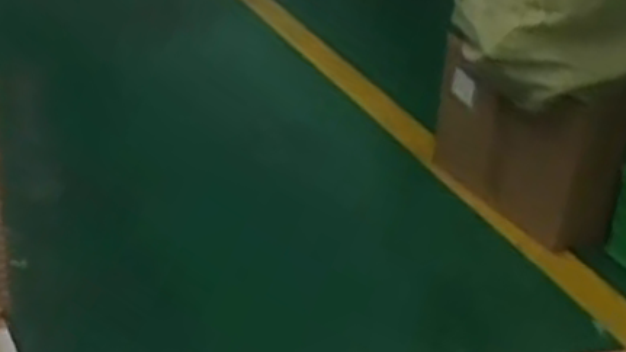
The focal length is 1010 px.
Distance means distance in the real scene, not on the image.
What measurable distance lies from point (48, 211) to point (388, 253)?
0.718 metres

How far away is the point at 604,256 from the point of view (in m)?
1.997

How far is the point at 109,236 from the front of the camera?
6.942 feet

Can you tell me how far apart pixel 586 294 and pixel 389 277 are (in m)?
0.371

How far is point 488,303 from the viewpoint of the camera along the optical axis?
200.6cm

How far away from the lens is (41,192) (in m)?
2.098

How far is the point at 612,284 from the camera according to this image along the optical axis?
1.959 metres

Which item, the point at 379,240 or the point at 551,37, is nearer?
the point at 551,37

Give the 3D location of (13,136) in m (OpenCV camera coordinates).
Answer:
(-0.627, -0.085, 2.086)

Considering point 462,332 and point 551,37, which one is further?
point 462,332

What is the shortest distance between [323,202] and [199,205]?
10.23 inches

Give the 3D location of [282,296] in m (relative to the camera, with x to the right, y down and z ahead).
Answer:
(-0.064, 0.251, 2.113)

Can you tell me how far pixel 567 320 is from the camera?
1968mm

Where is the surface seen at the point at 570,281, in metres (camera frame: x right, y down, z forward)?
(0.486, 0.202, 1.969)

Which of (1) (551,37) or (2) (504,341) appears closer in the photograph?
(1) (551,37)

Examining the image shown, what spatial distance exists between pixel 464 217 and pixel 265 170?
43.1 cm

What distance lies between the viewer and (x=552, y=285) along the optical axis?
1.954 metres

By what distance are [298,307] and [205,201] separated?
308mm

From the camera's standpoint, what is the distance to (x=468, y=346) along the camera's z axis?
6.777ft

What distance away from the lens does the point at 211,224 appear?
2059 mm

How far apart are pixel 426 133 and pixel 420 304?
49.5 centimetres
